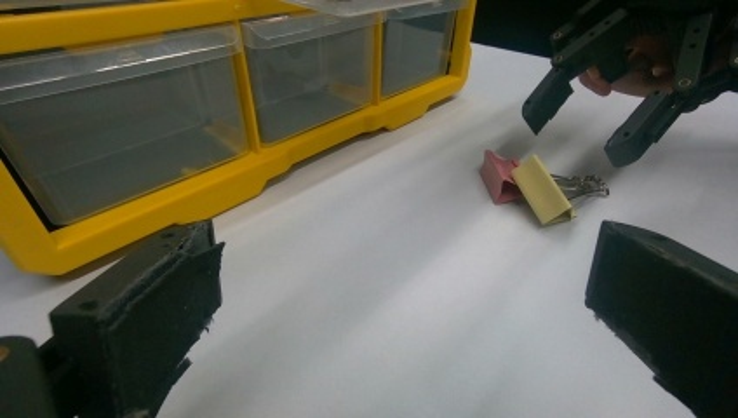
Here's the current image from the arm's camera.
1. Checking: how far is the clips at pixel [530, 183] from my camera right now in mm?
239
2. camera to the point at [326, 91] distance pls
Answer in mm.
284
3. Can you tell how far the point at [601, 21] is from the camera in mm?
242
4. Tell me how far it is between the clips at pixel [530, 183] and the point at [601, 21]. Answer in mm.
115
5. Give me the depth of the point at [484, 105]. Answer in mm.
398
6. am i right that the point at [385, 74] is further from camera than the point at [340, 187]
yes
